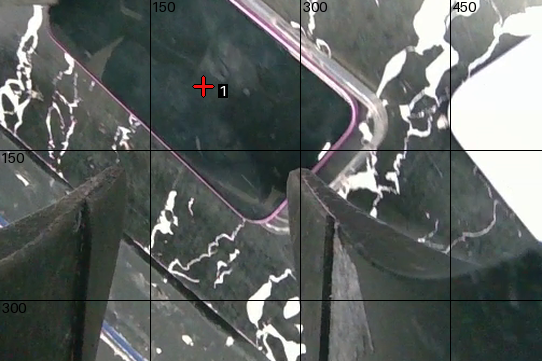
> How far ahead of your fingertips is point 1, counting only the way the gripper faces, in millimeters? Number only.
57
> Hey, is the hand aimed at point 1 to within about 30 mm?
Yes
